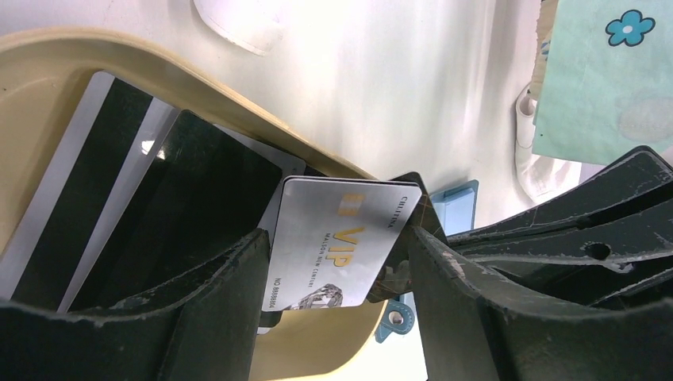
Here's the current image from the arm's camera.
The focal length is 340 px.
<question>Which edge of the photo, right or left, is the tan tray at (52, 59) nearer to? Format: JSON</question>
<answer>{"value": "left"}</answer>
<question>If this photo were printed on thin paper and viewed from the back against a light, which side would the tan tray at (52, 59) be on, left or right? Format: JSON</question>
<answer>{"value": "right"}</answer>
